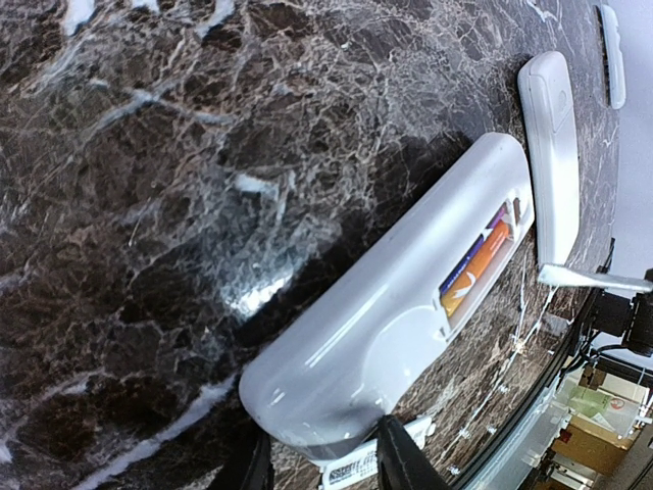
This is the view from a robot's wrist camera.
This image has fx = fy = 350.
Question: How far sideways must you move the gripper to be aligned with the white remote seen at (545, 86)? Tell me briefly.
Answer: About 10.5 centimetres right, I think.

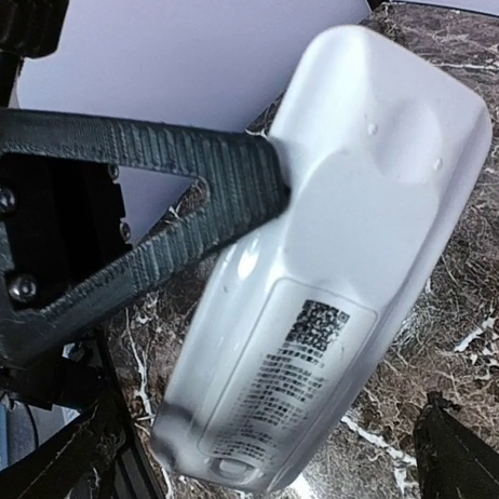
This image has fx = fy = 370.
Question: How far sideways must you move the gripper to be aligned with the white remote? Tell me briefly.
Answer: About 2.2 centimetres right, I think.

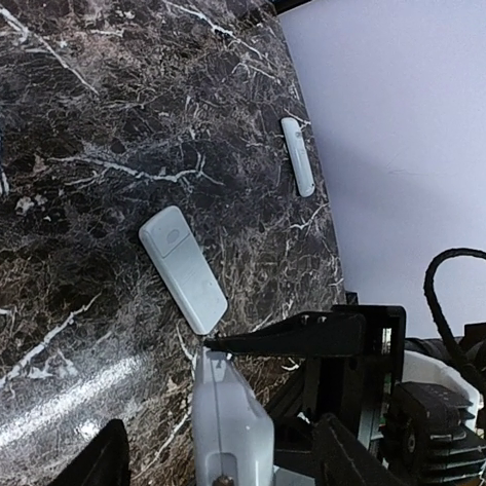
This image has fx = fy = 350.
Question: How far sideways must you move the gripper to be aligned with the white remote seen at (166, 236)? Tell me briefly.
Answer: About 4.9 centimetres left, I think.

